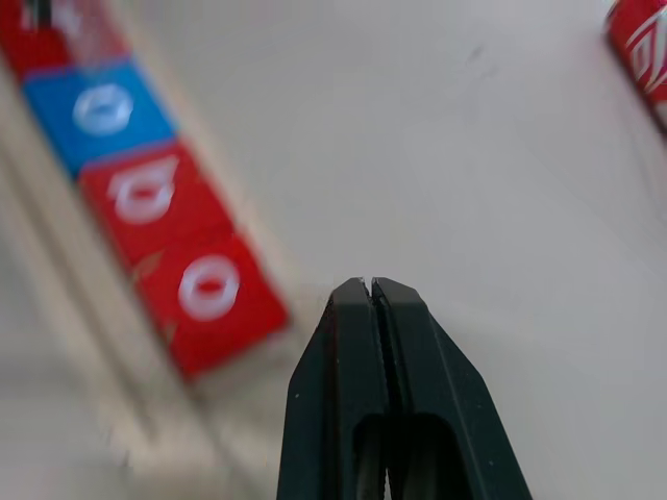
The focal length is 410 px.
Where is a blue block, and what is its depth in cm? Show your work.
Position in the image: (98, 114)
Endpoints: (44, 131), (148, 89)
Size in pixels = √((148 - 44)² + (131 - 89)²) = 112 px
Physical size ≈ 3.0 cm
Distance = focal length · physical size / size in pixels = 410 · 3.0 / 112 = 11.0 cm
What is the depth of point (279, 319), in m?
0.11
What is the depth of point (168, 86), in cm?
13.2
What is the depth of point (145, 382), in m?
0.10
